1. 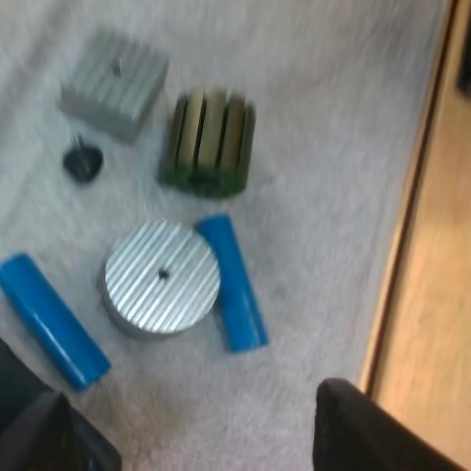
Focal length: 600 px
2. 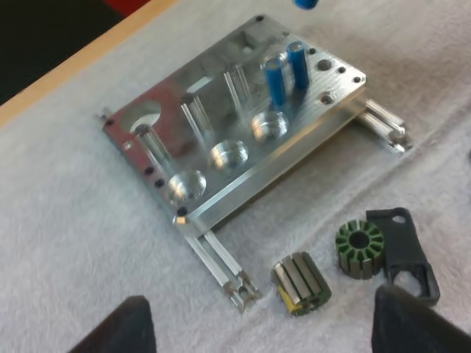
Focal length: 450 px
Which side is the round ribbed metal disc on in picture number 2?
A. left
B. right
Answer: B.
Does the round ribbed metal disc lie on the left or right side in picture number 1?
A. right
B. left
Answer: B.
